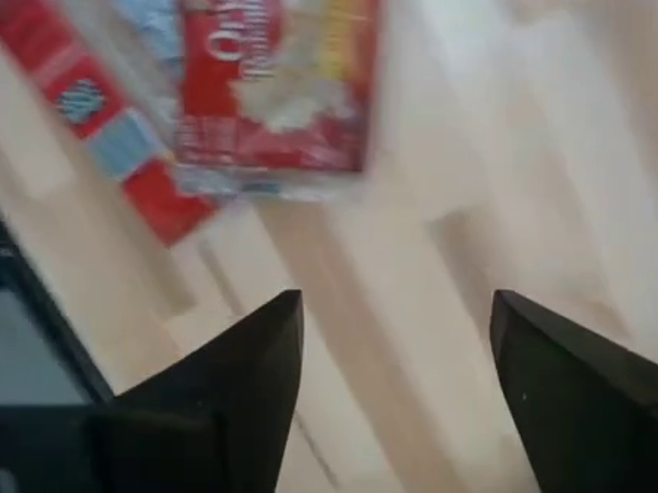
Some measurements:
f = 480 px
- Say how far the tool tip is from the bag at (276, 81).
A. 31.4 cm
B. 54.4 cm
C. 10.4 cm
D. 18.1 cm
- D
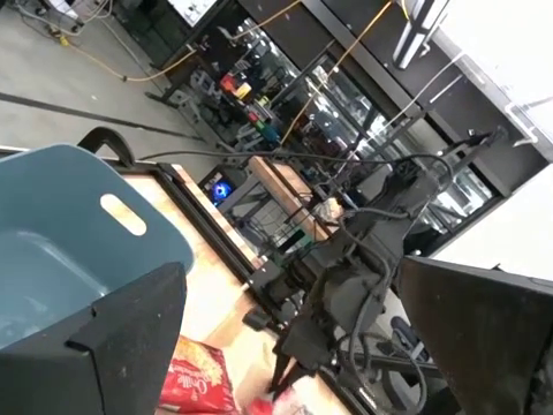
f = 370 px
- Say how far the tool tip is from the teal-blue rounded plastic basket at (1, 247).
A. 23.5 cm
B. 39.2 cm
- B
